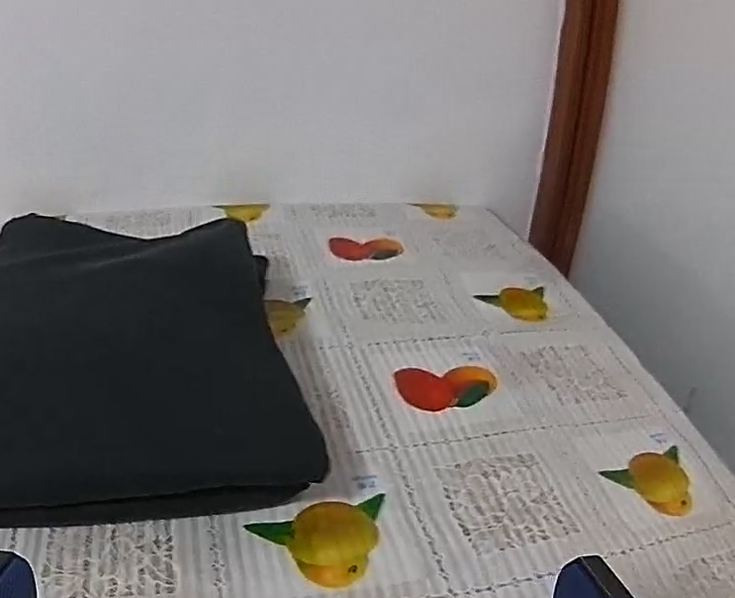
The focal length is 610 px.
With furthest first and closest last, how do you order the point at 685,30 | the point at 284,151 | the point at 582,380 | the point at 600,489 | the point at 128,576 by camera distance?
the point at 284,151 → the point at 685,30 → the point at 582,380 → the point at 600,489 → the point at 128,576

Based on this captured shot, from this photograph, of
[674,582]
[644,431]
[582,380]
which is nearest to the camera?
[674,582]

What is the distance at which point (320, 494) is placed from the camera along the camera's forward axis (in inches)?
14.17

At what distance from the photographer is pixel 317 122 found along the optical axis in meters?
0.715

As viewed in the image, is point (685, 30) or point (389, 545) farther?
point (685, 30)

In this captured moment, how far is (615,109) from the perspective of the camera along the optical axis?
28.08 inches

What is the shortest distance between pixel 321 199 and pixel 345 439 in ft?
1.392

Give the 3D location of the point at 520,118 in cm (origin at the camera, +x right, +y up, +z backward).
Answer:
(20.9, 24.5, -78.2)

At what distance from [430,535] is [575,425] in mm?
167

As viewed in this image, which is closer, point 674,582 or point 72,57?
point 674,582

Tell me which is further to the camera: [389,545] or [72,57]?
[72,57]

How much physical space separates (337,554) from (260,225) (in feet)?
1.467

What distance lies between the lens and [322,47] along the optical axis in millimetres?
672

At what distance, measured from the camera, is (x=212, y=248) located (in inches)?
18.72

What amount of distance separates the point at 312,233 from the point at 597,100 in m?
0.412

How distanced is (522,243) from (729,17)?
37.5 centimetres

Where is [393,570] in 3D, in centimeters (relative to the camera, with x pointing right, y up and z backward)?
(1.7, -14.9, -31.4)

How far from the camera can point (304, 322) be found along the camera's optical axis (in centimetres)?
52.4

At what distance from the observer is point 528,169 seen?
0.825m

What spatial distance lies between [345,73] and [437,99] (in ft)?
0.403

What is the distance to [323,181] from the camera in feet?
2.482

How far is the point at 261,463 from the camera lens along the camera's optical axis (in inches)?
12.80

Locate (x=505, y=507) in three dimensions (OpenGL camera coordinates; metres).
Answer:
(0.090, -0.130, -0.367)
